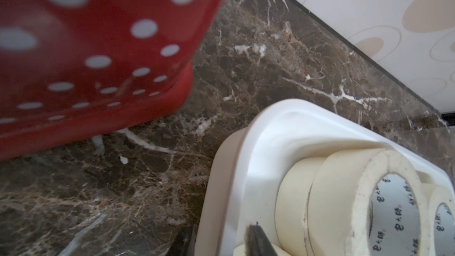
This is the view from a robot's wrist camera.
Aiming the tool tip at the red white-dotted toaster at (78, 56) without moving forward requires 0.04 meters left and 0.08 meters up.
The tape roll at (333, 208) lies roughly 0.10 meters from the fingertips.
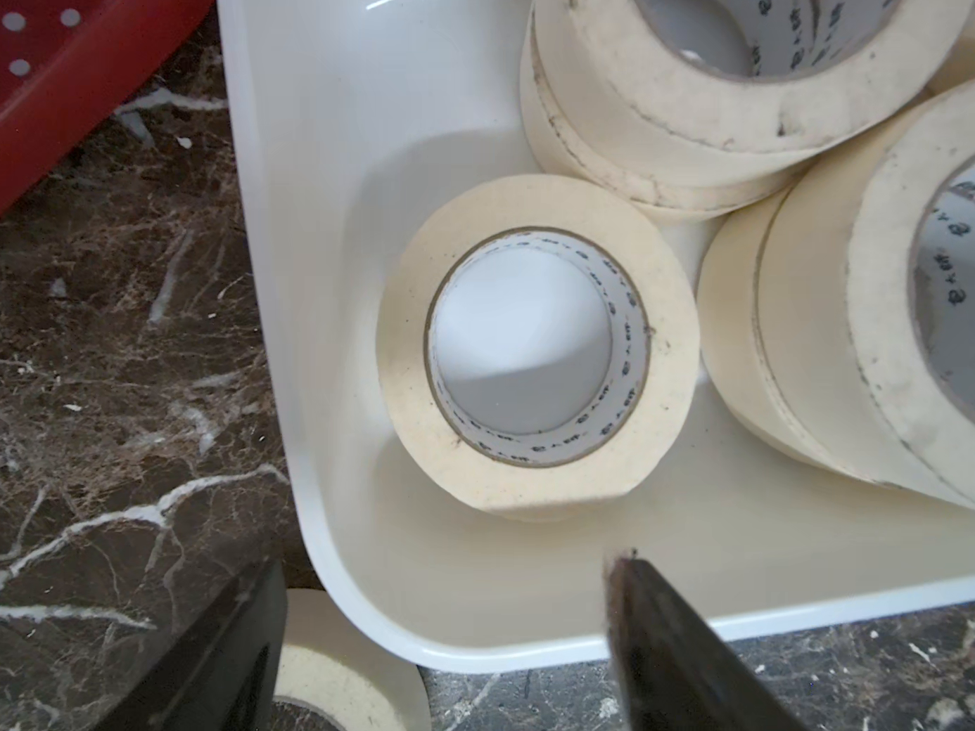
The single roll at (537, 347) lies roughly 0.12 meters from the fingertips.
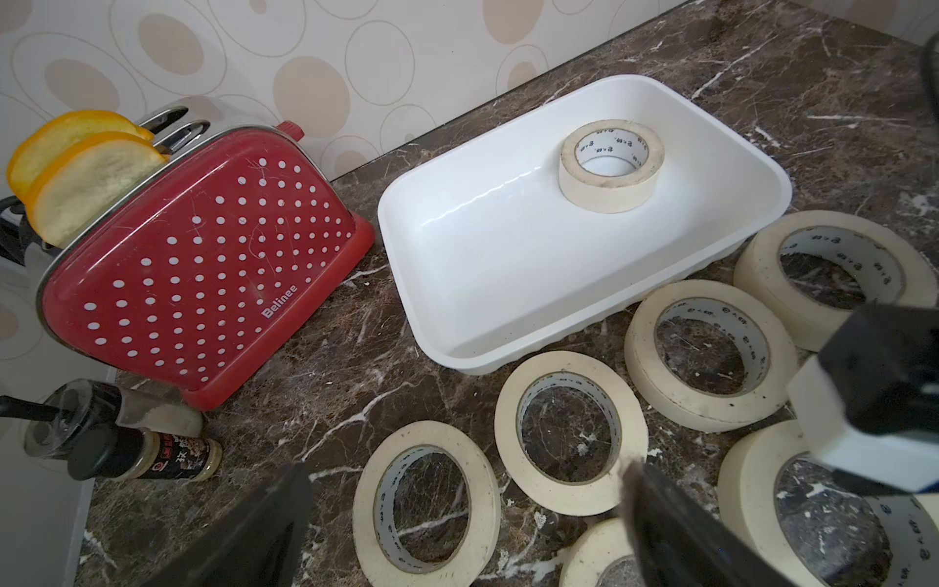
The white storage box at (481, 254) lies roughly 0.32 meters from the fingertips.
